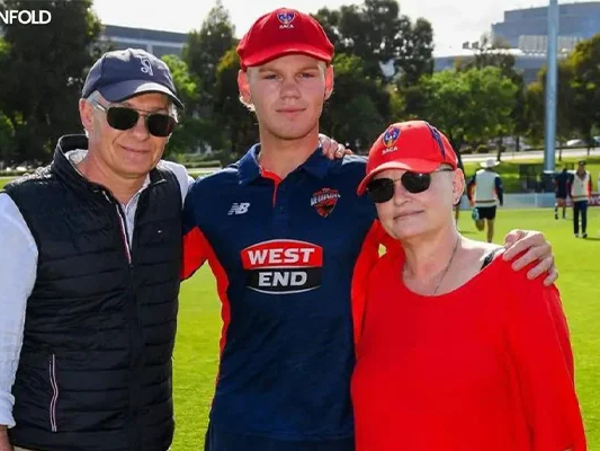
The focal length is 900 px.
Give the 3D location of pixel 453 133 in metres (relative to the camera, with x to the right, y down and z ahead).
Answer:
(10.77, -6.46, 63.58)

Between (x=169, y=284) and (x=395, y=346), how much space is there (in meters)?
1.06

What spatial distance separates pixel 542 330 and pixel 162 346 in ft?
5.23

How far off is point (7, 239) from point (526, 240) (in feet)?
6.26

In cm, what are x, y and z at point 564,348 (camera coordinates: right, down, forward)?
(89, 42, 306)

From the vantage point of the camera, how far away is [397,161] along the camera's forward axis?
3333mm

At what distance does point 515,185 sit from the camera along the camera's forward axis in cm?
5139

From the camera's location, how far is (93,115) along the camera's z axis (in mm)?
3762

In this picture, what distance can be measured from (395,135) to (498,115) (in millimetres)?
62829

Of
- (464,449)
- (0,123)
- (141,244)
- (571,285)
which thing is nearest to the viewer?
(464,449)

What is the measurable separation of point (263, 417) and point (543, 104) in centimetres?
6827

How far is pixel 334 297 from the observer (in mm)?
3616

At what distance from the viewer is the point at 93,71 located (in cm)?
382

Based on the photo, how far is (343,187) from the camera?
3.79m

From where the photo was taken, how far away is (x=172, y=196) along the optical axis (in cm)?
401

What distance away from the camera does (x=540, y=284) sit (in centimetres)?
307

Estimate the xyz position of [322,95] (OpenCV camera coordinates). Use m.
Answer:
(0.10, -0.57, 3.93)

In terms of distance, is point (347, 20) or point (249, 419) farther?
point (347, 20)

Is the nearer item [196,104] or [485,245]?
[485,245]

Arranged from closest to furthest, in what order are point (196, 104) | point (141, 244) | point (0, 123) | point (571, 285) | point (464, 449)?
point (464, 449), point (141, 244), point (571, 285), point (0, 123), point (196, 104)

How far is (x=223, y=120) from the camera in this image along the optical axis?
5497cm

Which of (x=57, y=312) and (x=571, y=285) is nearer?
(x=57, y=312)

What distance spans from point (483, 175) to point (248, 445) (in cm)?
1798
